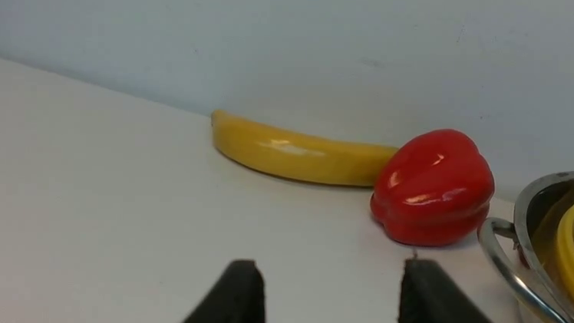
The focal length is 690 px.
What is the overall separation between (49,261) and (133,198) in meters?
0.082

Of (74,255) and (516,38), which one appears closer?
(74,255)

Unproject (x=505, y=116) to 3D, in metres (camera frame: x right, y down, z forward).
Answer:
(0.184, -0.038, 0.574)

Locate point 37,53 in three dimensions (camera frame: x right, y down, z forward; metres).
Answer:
(-0.208, -0.091, 0.590)

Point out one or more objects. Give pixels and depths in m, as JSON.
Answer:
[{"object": "pot", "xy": [542, 304], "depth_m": 0.359}]

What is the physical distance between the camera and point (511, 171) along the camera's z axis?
598 millimetres

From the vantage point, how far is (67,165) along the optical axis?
470mm

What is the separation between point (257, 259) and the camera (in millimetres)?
440

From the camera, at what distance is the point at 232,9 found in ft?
1.792

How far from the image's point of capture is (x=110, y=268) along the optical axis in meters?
0.397

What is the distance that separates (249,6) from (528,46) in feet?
0.733

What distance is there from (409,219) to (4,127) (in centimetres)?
28.6

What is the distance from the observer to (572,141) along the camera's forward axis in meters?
0.579

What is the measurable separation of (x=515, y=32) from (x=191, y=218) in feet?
0.950

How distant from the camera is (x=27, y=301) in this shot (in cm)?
36.0

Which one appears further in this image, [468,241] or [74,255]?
[468,241]

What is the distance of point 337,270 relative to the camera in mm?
452

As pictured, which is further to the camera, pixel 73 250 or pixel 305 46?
pixel 305 46
